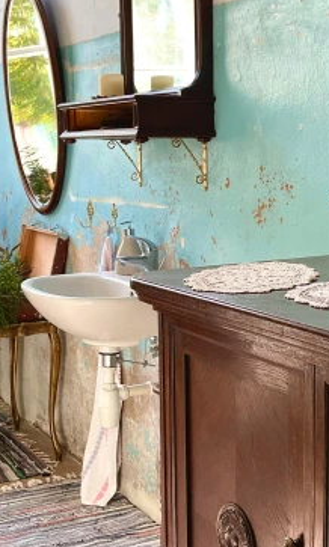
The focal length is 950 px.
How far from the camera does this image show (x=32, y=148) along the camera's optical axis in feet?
15.7

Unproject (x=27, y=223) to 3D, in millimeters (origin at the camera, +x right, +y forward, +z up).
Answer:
(-713, 5010, 260)

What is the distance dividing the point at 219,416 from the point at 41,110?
3015 mm

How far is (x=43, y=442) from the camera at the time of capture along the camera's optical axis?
481 centimetres

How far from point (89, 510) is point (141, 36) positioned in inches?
74.5

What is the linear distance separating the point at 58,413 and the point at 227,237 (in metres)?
2.05

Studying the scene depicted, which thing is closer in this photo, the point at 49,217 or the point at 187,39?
the point at 187,39

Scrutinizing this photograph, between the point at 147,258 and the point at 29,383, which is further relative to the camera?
the point at 29,383

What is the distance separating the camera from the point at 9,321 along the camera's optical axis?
443cm

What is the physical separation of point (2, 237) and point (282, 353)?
4.11 meters

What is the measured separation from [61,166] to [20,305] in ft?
2.21

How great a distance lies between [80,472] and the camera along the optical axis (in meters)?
4.36

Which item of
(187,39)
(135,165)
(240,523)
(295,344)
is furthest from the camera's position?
(135,165)

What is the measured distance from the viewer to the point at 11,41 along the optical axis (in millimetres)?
4903

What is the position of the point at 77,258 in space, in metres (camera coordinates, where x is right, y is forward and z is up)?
(-0.39, 4.31, 0.07)

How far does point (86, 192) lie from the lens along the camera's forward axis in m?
4.19

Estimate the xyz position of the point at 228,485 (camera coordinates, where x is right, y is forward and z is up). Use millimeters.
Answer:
(127, 1863, -419)

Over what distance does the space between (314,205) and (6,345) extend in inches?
134

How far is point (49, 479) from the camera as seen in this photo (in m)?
4.28

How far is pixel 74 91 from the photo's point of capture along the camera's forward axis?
4.26 meters

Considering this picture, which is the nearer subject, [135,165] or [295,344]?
[295,344]

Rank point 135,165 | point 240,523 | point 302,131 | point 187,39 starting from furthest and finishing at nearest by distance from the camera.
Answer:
point 135,165 > point 187,39 > point 302,131 > point 240,523

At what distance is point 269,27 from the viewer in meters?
2.68
